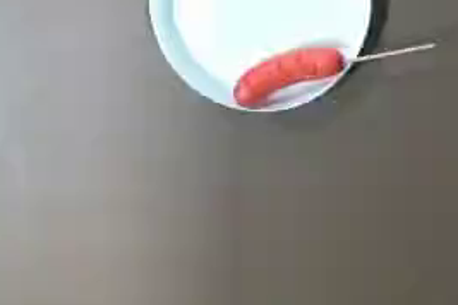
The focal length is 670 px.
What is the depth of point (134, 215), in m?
0.628
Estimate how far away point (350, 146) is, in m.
0.600
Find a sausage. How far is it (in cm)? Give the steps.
Location: (313, 62)
Opposite edges: (236, 92), (340, 52)
Span in the image = sqrt((340 - 236)^2 + (92 - 52)^2) = 111 px
True span: about 9.4 cm
Depth = focal length * true span / span in the image = 670 * 9.4 / 111 = 56.7 cm
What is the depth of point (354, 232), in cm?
62.3
